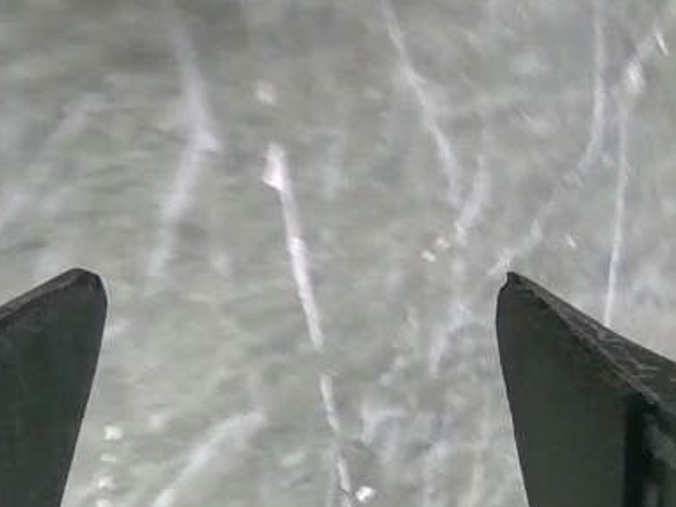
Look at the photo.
Input: Need depth of pixel (616, 260) from the camera. Measure in cm. A rough figure will do.
Output: approximately 45 centimeters
Input: Need depth of pixel (461, 388) from the camera. Measure in cm. A rough figure will do.
Output: approximately 41 centimeters
Input: Need depth of pixel (178, 415) from the camera. Measure in cm. A rough figure will do.
Output: approximately 35 centimeters
